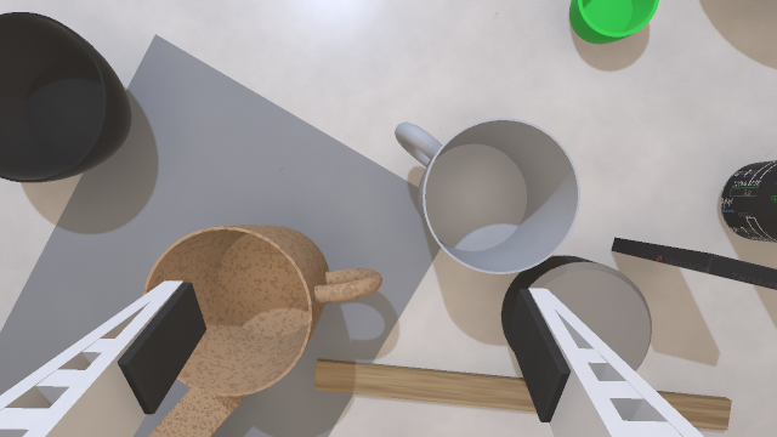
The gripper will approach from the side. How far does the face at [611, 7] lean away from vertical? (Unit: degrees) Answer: 90 deg
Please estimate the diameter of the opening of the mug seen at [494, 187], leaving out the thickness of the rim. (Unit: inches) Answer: 3.0 in
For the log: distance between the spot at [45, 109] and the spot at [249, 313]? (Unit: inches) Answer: 7.9 in
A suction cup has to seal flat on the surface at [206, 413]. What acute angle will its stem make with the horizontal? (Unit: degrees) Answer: 90 deg
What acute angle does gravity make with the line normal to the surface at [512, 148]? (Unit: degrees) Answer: 89 deg
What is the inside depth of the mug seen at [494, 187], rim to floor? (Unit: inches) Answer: 2.6 in
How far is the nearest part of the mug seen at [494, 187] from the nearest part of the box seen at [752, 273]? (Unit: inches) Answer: 2.5 in
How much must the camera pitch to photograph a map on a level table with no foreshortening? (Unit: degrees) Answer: 3 deg
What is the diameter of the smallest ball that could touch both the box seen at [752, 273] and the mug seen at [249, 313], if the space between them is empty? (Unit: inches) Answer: 6.3 in
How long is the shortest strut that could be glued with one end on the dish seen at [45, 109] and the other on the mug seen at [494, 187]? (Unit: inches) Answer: 6.8 in
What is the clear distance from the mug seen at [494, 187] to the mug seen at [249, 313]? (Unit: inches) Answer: 1.5 in
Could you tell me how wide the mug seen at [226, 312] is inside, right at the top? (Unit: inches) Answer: 3.4 in
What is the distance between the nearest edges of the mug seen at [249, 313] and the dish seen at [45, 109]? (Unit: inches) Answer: 3.4 in
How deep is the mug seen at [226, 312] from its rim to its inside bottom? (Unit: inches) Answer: 2.6 in
